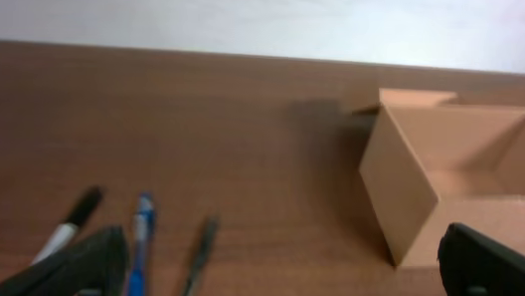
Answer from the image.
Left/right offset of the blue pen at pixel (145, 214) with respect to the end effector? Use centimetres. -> left by 13.8 cm
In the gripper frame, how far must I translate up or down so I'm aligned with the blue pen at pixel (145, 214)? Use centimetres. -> down by 13.9 cm
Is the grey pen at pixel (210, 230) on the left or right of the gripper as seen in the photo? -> left
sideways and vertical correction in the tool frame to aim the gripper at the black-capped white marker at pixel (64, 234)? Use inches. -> left by 7.8 in, down by 5.3 in
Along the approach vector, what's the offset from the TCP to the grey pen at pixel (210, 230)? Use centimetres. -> ~16.5 cm
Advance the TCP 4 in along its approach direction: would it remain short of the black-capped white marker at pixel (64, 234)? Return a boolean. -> true
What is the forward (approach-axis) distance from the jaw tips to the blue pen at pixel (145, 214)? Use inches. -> ~6.7 in
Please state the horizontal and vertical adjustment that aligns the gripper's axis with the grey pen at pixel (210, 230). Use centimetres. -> left by 7.6 cm, down by 15.5 cm
